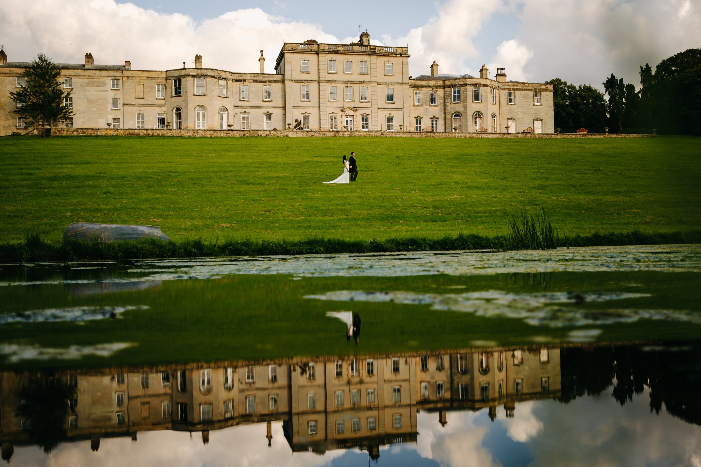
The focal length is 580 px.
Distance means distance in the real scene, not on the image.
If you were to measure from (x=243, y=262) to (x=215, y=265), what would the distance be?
3.44ft

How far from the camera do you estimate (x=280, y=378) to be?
12.0 feet

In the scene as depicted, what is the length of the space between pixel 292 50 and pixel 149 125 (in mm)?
20697

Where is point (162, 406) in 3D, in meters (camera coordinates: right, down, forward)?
(-1.05, 0.97, 3.28)

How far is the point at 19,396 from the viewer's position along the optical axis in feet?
11.4

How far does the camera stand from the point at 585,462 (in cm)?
241

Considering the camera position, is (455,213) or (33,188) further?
(33,188)

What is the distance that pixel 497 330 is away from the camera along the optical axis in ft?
16.5

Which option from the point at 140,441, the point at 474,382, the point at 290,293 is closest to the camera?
the point at 140,441

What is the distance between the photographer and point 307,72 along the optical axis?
76.4m

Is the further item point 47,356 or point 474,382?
point 47,356

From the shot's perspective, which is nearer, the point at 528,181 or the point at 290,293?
the point at 290,293

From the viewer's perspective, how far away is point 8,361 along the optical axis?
14.3 feet

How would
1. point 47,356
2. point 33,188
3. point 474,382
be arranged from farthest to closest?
point 33,188, point 47,356, point 474,382

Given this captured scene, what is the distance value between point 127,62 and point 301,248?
67.5 m

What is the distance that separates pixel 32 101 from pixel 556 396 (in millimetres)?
76892

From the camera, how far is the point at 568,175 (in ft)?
129

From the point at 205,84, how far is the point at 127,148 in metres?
27.0

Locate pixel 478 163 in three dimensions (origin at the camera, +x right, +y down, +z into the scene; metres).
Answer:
(9.52, -5.24, 43.63)

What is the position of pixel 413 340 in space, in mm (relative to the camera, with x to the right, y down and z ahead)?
(507, 860, 4672)

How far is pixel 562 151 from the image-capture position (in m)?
49.8

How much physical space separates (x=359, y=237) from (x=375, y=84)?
60.8 m

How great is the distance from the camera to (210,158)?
143 ft
